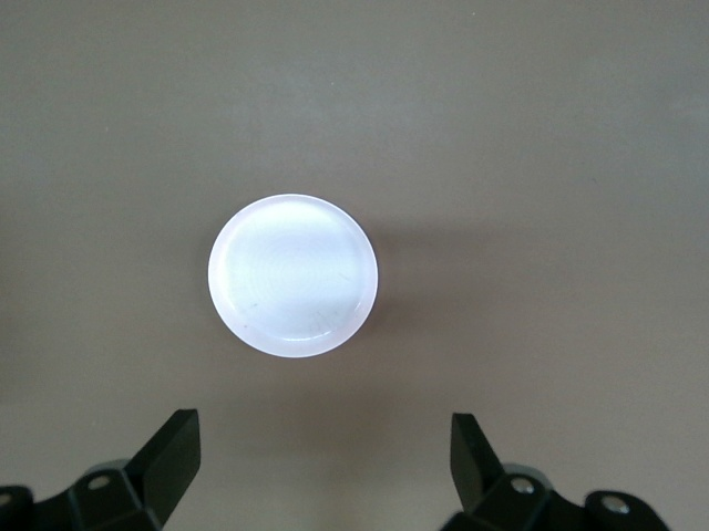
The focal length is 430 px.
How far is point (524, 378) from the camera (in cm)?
53.0
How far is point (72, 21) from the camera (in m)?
0.426
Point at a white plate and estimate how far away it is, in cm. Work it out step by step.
Position in the image: (291, 260)
Edge pixels: (208, 276), (377, 276)
Apparent size = 377 - 208 = 169 px
Actual size ~ 18.5 cm
Depth = focal length * actual size / apparent size = 430 * 18.5 / 169 = 47.1 cm
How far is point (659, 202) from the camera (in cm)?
48.7
